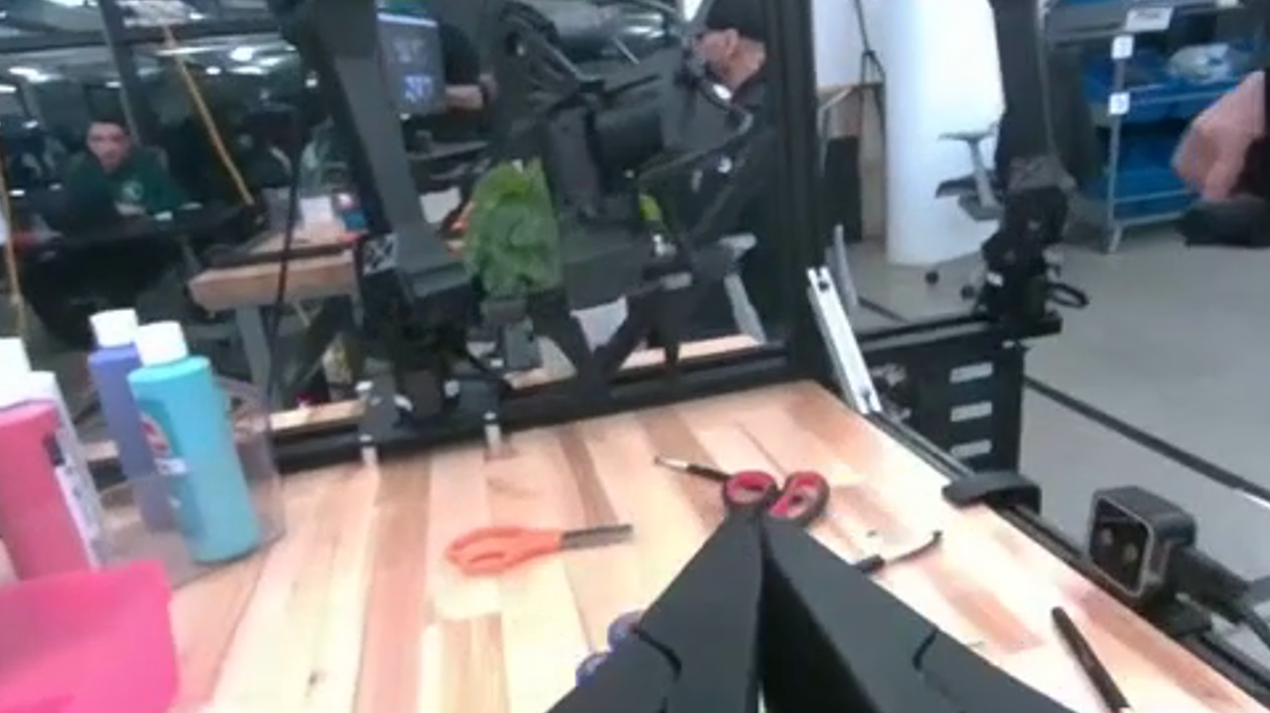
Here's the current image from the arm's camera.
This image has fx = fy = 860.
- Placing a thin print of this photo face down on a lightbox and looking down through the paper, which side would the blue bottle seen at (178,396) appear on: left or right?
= right
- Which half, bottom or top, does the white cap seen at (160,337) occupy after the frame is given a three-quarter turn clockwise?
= bottom
